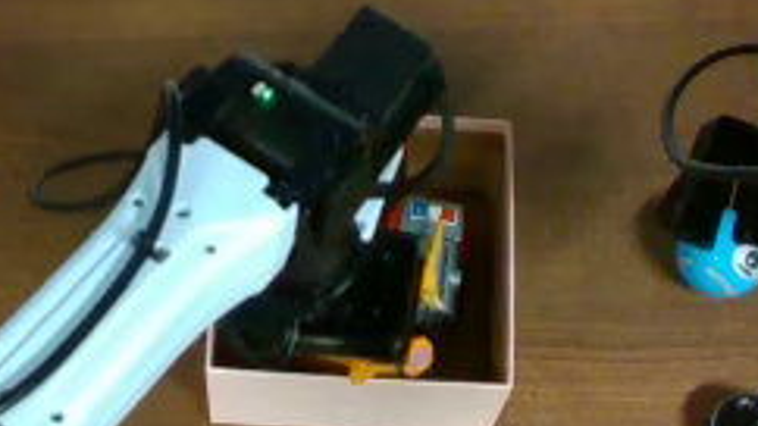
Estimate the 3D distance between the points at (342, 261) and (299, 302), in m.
0.03
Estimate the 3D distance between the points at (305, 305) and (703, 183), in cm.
21.2
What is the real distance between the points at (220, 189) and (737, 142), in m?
0.32
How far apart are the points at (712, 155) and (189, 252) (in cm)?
32.5
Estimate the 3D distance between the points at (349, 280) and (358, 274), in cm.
1.2
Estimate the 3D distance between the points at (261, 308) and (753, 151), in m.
0.26
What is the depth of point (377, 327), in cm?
72.9
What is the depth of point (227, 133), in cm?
56.8
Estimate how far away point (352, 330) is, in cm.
73.2
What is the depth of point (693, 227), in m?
0.73
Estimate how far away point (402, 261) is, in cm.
74.0
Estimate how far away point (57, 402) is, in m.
0.50
